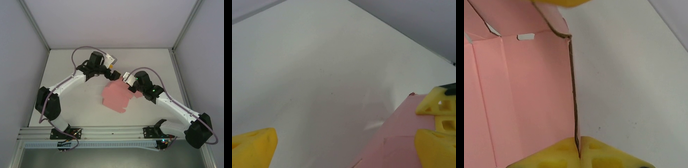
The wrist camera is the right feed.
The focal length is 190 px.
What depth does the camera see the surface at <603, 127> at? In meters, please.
It's 0.310 m away.
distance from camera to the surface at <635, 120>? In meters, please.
I'd estimate 0.338 m.
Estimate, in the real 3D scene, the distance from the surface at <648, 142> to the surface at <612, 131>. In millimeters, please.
Around 73 mm, point to point.
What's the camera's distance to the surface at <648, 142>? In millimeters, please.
The surface at <648, 142> sits about 335 mm away.
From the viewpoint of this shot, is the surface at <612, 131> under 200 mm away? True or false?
False.
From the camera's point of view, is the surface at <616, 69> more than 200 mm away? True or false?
True.
